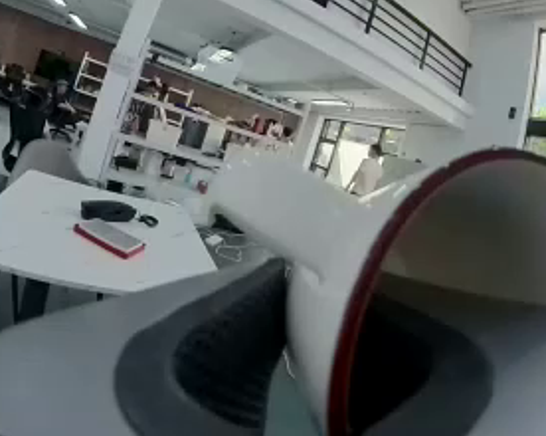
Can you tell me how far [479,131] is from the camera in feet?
14.111

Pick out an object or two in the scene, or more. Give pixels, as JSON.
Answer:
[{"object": "cup", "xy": [505, 228]}]

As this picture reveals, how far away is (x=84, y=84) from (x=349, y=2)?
625.3cm

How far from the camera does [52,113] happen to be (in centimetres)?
497.8

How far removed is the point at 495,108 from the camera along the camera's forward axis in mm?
4051

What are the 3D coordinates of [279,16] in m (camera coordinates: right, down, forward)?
(0.060, -2.137, 2.698)

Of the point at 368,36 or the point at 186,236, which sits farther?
the point at 368,36

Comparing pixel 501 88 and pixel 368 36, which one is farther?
pixel 501 88

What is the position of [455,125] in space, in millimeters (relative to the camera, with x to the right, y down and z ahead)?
(3147, -1393, 4413)

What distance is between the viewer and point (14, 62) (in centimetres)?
498.3

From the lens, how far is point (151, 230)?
106.4cm

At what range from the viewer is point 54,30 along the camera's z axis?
5.002 m

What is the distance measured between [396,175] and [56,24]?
8156 millimetres

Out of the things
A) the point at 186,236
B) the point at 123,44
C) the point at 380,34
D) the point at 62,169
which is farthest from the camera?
the point at 380,34

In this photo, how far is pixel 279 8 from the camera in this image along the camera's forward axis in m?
2.659

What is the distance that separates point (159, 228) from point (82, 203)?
288 mm

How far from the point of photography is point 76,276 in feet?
2.180

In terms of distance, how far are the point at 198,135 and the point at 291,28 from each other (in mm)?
5353
